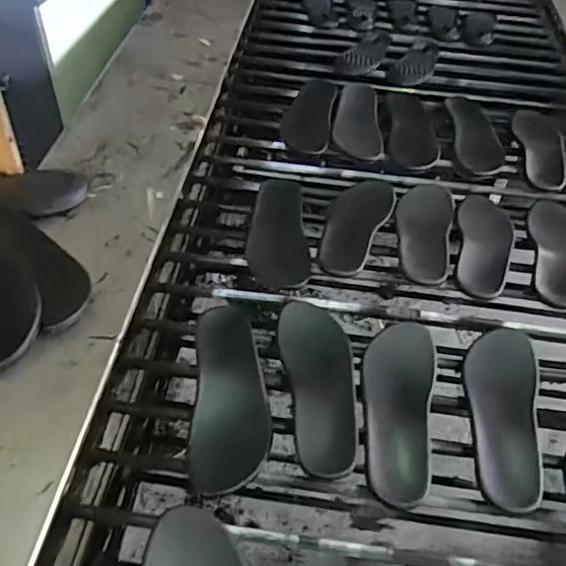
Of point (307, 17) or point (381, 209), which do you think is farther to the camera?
point (307, 17)

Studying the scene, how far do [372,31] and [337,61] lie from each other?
0.187 m

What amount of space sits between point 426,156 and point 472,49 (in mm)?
511

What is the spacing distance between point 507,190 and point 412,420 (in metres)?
0.533

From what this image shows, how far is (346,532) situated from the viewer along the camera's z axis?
1313 millimetres

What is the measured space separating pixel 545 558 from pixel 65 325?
1.145m

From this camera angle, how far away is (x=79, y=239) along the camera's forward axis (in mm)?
835

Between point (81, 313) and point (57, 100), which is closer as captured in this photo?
point (81, 313)

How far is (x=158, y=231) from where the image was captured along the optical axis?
863 mm

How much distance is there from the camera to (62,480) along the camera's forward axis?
59.9cm

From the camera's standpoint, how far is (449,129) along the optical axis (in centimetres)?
112.3

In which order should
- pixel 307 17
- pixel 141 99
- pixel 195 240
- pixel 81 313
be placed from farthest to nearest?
pixel 307 17 > pixel 195 240 > pixel 141 99 > pixel 81 313

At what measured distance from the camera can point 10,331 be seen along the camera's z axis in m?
0.691

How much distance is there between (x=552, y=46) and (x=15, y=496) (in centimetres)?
149.3

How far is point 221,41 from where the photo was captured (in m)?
1.295

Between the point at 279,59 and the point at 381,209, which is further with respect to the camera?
the point at 279,59

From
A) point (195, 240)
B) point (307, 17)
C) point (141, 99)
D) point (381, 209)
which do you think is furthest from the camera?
point (307, 17)

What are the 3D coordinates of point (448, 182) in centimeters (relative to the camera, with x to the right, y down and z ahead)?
(29.8, -18.1, 104.5)

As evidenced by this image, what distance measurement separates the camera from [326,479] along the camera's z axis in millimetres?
641

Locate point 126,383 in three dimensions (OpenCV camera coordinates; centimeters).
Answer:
(-25.4, 16.4, 94.3)

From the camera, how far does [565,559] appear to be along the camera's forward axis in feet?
4.105

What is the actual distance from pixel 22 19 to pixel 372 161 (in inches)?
30.73

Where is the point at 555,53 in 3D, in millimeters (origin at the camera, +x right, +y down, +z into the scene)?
(660, -557, 1409)
